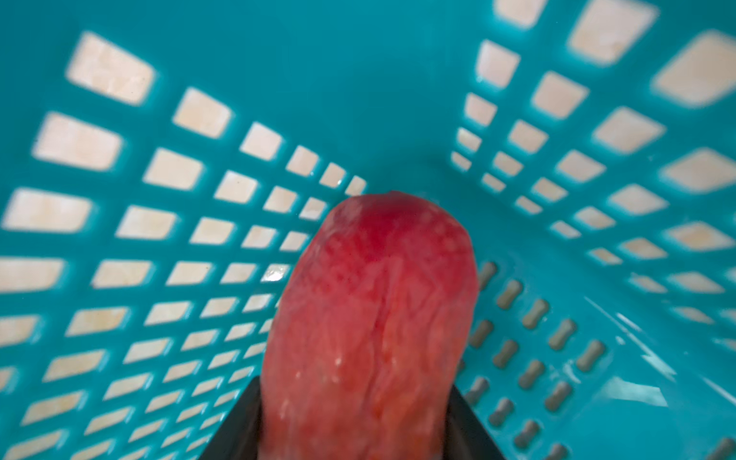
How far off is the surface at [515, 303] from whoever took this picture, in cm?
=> ~10.2 centimeters
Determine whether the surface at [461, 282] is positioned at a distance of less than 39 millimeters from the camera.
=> nope
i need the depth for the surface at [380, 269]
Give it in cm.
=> ~6.9 centimeters
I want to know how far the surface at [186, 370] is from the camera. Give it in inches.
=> ~3.4 inches
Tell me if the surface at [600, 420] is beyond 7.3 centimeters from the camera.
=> yep
